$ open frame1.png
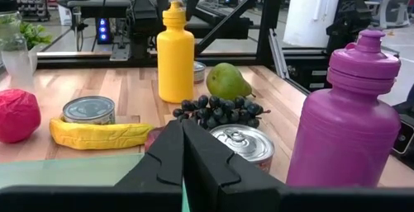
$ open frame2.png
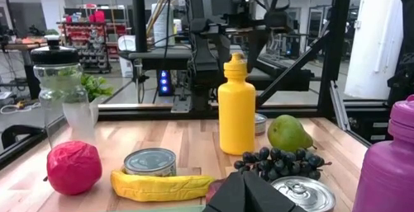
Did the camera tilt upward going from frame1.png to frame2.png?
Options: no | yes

yes

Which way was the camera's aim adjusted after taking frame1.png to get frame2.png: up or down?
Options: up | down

up

